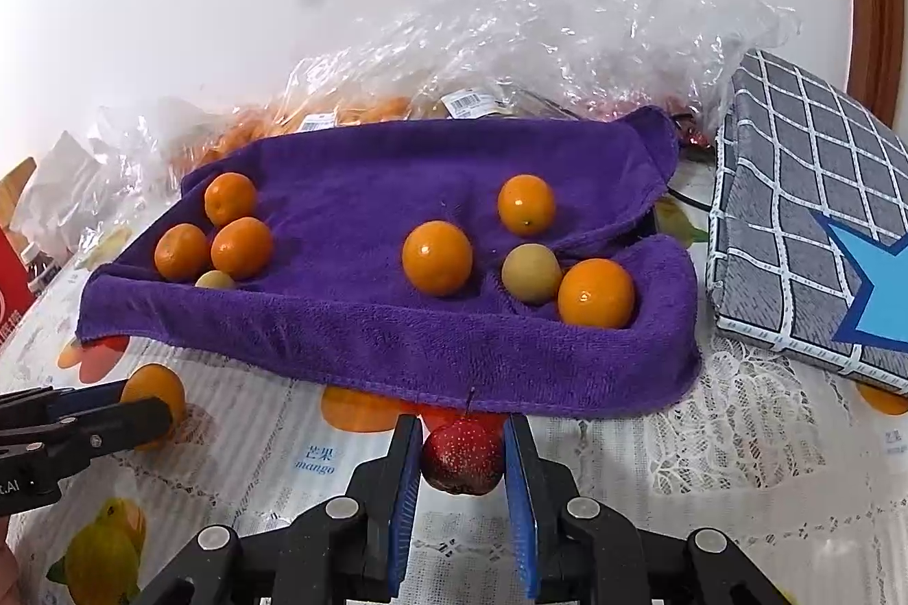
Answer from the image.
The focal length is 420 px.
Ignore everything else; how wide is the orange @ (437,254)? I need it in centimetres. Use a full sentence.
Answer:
The real-world width of the orange @ (437,254) is close to 3.3cm.
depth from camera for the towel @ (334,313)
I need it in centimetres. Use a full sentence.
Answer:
Measured from the camera, the towel @ (334,313) is 15.1cm away.
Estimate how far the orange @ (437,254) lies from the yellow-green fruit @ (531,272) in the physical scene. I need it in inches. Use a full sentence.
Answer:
In the real scene, the yellow-green fruit @ (531,272) and the orange @ (437,254) are separated by 1.6in, point to point.
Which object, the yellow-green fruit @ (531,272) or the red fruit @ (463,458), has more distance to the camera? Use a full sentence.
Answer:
Of the yellow-green fruit @ (531,272) and the red fruit @ (463,458), the more distant from the viewpoint is the yellow-green fruit.
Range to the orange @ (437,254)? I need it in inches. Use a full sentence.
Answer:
The distance between the lens and the orange @ (437,254) is 7.2in.
